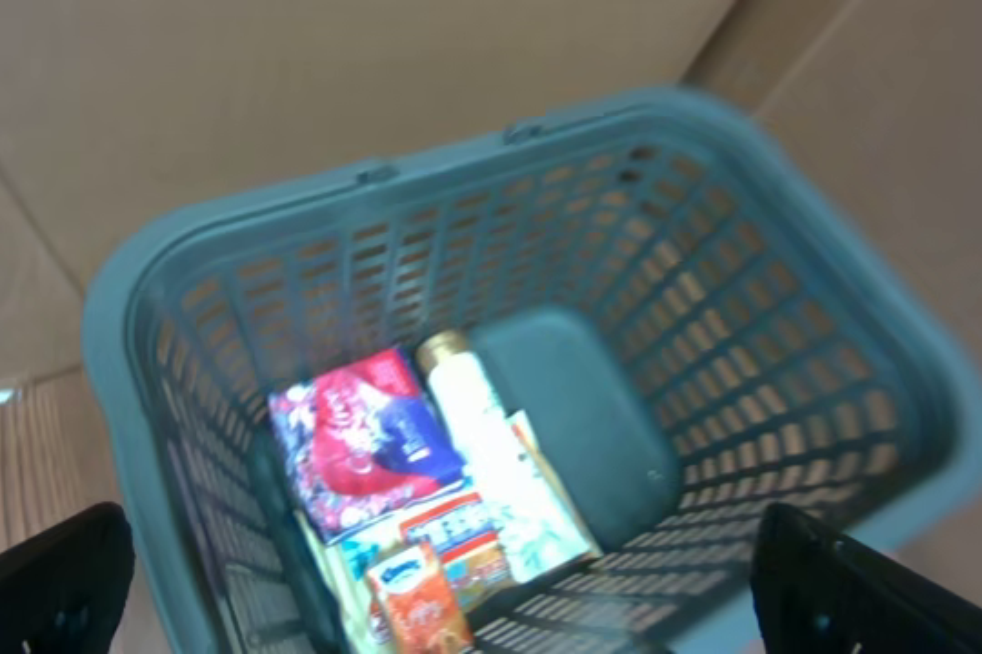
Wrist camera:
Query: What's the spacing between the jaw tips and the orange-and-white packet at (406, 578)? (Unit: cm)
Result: 34.9 cm
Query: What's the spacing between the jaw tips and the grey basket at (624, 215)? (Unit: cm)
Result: 44.8 cm
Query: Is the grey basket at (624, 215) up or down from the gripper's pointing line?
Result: down
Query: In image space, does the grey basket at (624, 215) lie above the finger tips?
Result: yes
